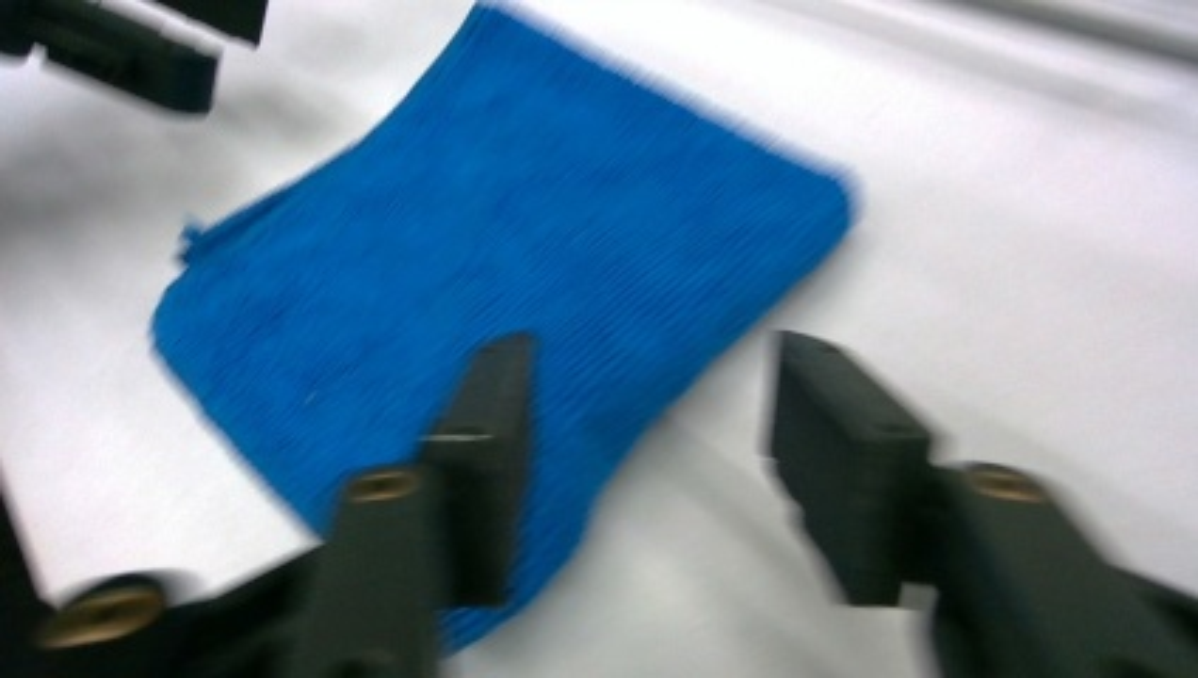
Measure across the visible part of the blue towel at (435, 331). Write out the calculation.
Physical size ≈ 15.7 cm
Opposite edges: (287, 500), (649, 89)
Size in pixels = √((649 - 287)² + (500 - 89)²) = 548 px
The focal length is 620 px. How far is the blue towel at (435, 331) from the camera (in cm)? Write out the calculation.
Depth = focal length × physical size / size in pixels = 620 × 15.7 / 548 = 17.8 cm
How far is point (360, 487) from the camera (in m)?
0.068
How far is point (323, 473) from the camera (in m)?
0.150
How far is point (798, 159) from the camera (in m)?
0.172
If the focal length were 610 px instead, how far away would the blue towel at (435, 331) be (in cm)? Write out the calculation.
Depth = focal length × physical size / size in pixels = 610 × 15.7 / 548 = 17.5 cm
